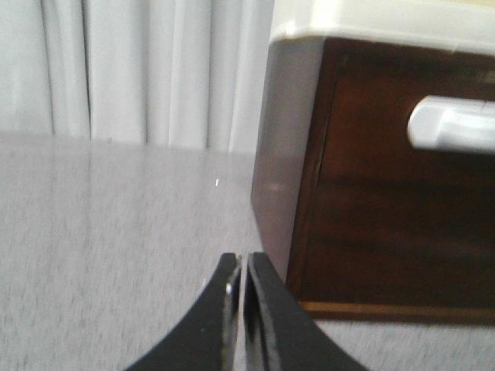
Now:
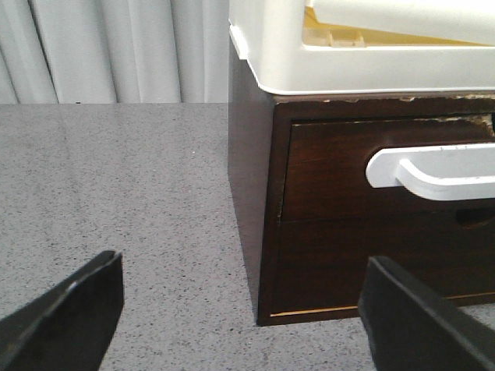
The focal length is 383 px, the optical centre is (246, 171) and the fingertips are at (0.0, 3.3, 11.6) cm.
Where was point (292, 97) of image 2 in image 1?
[341, 33]
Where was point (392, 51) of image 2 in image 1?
out of view
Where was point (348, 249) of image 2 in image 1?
[386, 226]
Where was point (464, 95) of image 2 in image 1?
out of view
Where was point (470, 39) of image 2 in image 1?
out of view
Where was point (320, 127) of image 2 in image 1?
[365, 70]
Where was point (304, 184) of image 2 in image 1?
[345, 134]
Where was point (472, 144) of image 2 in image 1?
out of view
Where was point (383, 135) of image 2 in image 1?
[426, 84]
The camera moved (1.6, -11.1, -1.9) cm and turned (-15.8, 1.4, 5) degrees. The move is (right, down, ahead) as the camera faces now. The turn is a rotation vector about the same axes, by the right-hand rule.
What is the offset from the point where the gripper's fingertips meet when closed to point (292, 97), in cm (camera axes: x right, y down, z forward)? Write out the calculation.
Match in image 1: (341, 33)
Lens distortion: small
Without the rotation = (341, 33) rotated by (15.8, -1.4, -5) degrees = (326, -111)
Shift in y = -111 - 97 = -208 px
Pixels from centre = -111 - 171 = -282 px
Depth = (focal length * move down - pixels from centre * move ahead) / shift = (383 * (-11.1) - (-282) * (-1.9)) / (-208) = (-4251.3 - 535.8) / (-208) = -4787.1 / (-208) = 23.0 cm
Right of the camera = (x - centre x) * depth / focal length = (292 - 246) * 23.0 / 383 = 2.8 cm
Down from the camera = (y - centre y) * depth / focal length = (97 - 171) * 23.0 / 383 = -4.4 cm
From the fingertips = (right, down, depth) - fingertips = (2.8, -4.4, 23.0) - (0.0, 3.3, 11.6) = (2.8, -7.7, 11.4) cm
Would closing now pinch that exact spot? no
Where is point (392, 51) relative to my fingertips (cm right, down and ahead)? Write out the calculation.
Match in image 1: out of view, so can't triangulate
Depth ~ 22.7 cm
Right of the camera = (x - centre x) * depth / focal length = (392 - 246) * 22.7 / 383 = 8.7 cm
Down from the camera = (y - centre y) * depth / focal length = (51 - 171) * 22.7 / 383 = -7.1 cm
From the fingertips = (right, down, depth) - fingertips = (8.7, -7.1, 22.7) - (0.0, 3.3, 11.6) = (8.7, -10.4, 11.1) cm
Would closing now pinch that exact spot? no
